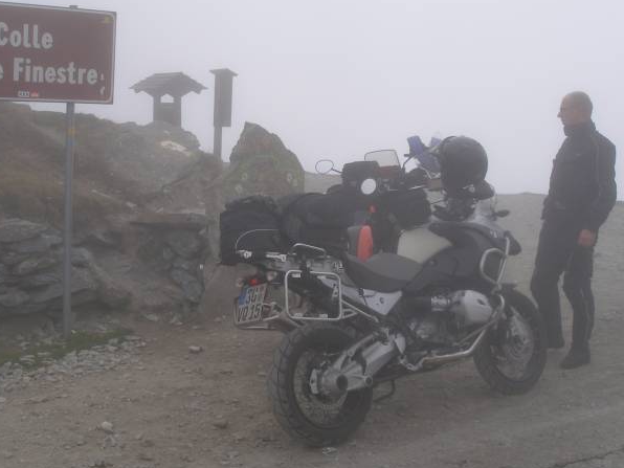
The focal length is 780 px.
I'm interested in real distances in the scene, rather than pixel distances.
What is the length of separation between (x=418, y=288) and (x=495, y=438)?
40.4 inches

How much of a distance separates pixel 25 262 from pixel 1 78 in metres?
1.50

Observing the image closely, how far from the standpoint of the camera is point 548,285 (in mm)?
6497

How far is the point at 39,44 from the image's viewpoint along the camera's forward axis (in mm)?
6433

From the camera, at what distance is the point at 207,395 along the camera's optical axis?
215 inches

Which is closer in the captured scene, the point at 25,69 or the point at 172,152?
the point at 25,69

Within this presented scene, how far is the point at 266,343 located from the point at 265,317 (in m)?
2.26

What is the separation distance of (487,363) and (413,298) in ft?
2.89

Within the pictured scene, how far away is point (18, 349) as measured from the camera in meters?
6.21

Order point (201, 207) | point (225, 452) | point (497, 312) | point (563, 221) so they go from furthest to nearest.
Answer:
point (201, 207) > point (563, 221) > point (497, 312) > point (225, 452)

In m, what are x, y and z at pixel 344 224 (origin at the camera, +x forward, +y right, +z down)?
(4.84, 0.20, -0.06)

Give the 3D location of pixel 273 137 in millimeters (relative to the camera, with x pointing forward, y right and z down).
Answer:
(9417, -460, -1156)

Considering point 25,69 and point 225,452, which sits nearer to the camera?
point 225,452

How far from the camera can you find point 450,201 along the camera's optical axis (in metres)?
5.55

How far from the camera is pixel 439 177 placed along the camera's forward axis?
5.49 meters

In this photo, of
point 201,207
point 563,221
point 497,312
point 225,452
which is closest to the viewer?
point 225,452

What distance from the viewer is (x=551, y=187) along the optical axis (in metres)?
6.49

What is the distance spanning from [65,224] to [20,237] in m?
0.37

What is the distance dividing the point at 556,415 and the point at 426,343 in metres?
1.01

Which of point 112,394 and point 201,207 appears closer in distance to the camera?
point 112,394

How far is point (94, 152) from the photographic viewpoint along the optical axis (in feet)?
29.9

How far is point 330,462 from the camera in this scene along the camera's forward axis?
4359 millimetres

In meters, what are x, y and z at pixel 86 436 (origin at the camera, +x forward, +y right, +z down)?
(4.68, -1.36, 1.22)
